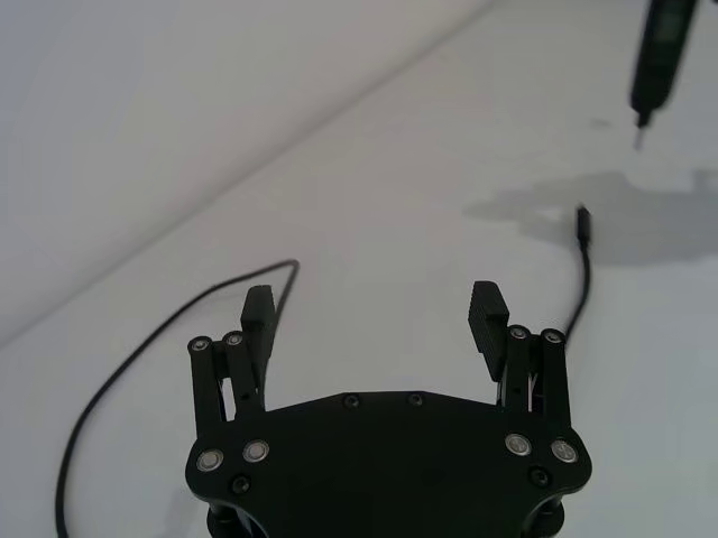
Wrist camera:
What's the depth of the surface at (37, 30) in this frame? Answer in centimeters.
35.7cm
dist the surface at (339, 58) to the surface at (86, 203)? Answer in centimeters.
35.6cm
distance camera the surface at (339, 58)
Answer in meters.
0.578m
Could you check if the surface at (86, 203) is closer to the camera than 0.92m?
Yes
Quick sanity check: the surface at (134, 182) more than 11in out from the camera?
Yes
